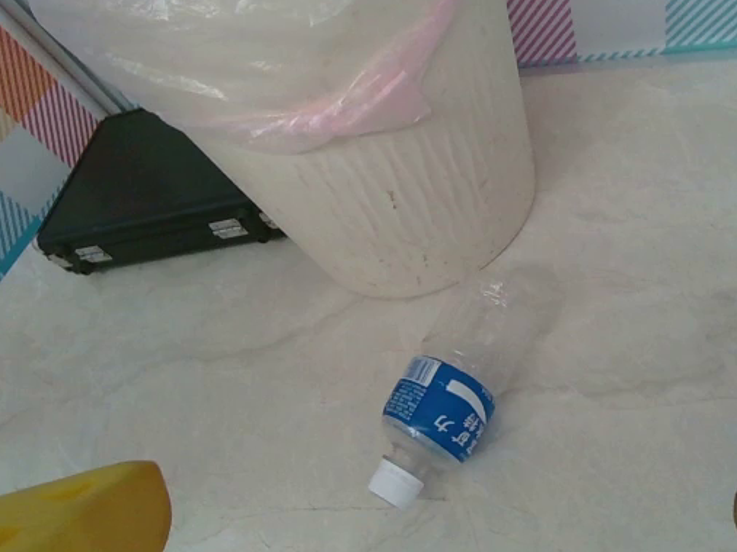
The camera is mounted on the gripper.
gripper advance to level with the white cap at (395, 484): 18.8 centimetres
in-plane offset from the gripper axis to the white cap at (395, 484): left: 3.1 centimetres, down: 19.6 centimetres
